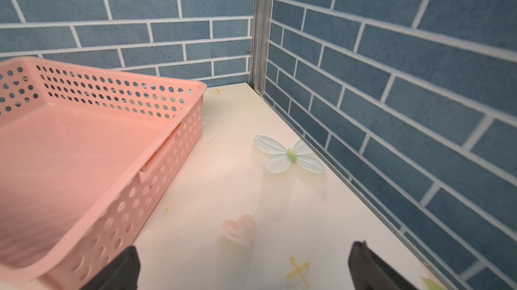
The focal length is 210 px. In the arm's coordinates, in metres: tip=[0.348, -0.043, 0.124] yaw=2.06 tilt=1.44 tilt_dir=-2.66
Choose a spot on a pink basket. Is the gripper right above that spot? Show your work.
Pink basket: pixel (62, 154)
Spot straight below the gripper: below the picture
Gap right in the picture: about -0.248 m
Gap up in the picture: about 0.177 m
Picture right, in the arm's axes = (cos(yaw), sin(yaw)) = (cos(2.06), sin(2.06)) = (-0.470, 0.883)
Picture up, in the arm's axes = (-sin(yaw), cos(yaw)) = (-0.883, -0.470)
Move = gap right * picture right + gap up * picture up = -0.248 * (-0.470, 0.883) + 0.177 * (-0.883, -0.470) = (-0.040, -0.302) m
Target = tip + move = (0.348, -0.043) + (-0.040, -0.302) = (0.308, -0.345) m
Distance to move = sqrt((-0.040)^2 + (-0.302)^2) = 0.305 m
Lined up (within 0.02 m)? 0.305 >= 0.02, so no
